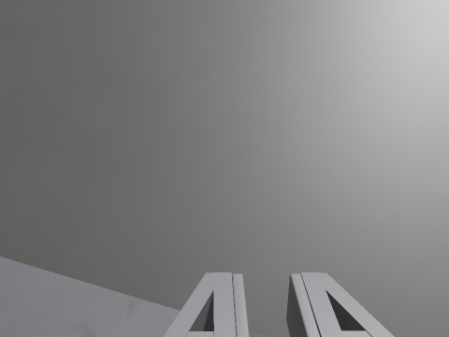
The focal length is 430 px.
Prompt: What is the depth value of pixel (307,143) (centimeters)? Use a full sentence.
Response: The depth at pixel (307,143) is 13.1 cm.

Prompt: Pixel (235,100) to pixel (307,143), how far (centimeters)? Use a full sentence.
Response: Between pixel (235,100) and pixel (307,143), the distance is 2.9 cm.

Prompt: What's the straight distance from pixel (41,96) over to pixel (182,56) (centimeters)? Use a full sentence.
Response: Pixel (41,96) and pixel (182,56) sit about 5.5 cm from each other.

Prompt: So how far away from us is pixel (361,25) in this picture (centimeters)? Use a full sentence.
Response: Measured from the camera, pixel (361,25) is 15.5 cm away.

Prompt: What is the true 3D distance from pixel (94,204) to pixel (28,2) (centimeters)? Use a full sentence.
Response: The 3D distance between pixel (94,204) and pixel (28,2) comes to 11.6 cm.

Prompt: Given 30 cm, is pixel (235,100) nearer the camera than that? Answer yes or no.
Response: yes

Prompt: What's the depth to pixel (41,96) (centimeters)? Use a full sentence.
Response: Pixel (41,96) sits 15.7 cm from the camera.

